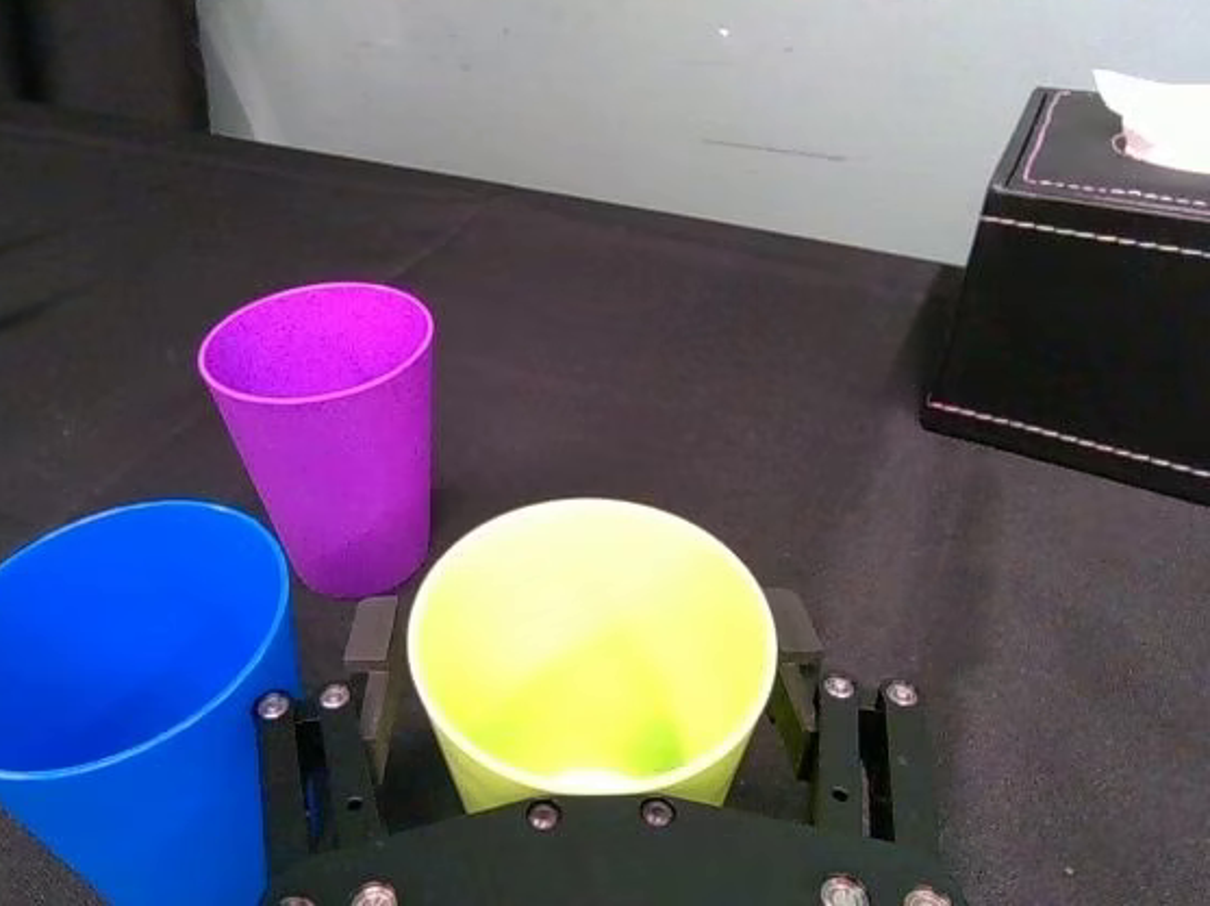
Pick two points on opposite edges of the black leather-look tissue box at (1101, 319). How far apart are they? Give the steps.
Physical span ≈ 10.2 cm
Endpoints: (1063, 462), (1144, 162)
Span in pixels = √((1144 − 1063)² + (462 − 162)²) = 311 px
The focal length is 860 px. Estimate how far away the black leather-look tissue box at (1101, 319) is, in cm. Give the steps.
Depth = focal length × physical span ÷ span in pixels = 860 × 10.2 ÷ 311 = 28.2 cm
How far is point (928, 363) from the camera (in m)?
0.357
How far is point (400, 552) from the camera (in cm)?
25.9
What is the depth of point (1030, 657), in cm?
23.7
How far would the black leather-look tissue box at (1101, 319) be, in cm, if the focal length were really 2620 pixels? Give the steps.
Depth = focal length × physical span ÷ span in pixels = 2620 × 10.2 ÷ 311 = 85.9 cm
